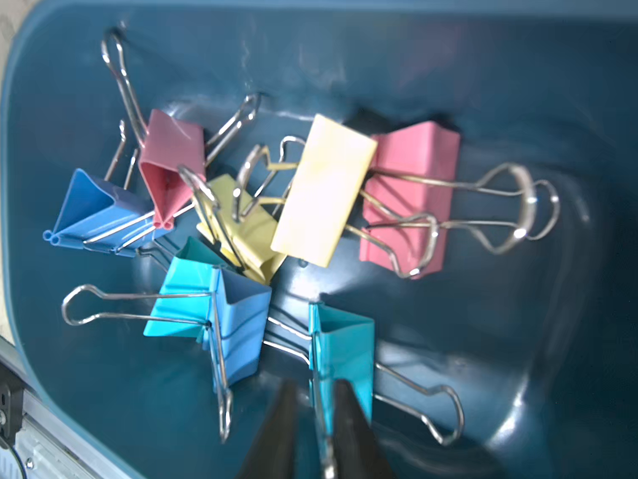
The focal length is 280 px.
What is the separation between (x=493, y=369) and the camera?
0.124 m

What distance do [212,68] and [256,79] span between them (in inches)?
0.72

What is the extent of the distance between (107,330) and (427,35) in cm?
19.5

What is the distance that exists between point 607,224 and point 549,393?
0.205 feet

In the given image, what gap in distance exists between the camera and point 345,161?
10.7 cm

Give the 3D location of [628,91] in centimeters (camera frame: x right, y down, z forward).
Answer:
(7.2, -3.2, 6.7)

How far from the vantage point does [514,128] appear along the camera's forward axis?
0.330ft

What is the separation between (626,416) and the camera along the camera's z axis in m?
0.082

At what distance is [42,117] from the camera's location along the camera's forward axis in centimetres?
12.4

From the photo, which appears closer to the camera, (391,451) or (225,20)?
(225,20)

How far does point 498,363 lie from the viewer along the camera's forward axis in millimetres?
123

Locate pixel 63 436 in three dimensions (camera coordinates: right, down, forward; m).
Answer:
(-0.230, 0.165, 0.253)

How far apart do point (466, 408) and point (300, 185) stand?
117mm

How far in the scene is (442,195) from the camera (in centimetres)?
11.0

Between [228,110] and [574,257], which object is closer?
[574,257]

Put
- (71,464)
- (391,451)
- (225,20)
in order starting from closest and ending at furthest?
(225,20)
(391,451)
(71,464)

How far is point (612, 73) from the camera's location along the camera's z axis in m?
0.064

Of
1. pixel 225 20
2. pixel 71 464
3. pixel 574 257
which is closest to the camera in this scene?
pixel 225 20

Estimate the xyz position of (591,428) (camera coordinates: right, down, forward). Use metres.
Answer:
(0.086, 0.056, 0.092)

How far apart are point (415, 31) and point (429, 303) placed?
0.099 m

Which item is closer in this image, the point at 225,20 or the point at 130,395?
the point at 225,20

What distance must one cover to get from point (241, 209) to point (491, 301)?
0.390 feet

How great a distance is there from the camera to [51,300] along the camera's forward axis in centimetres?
14.3
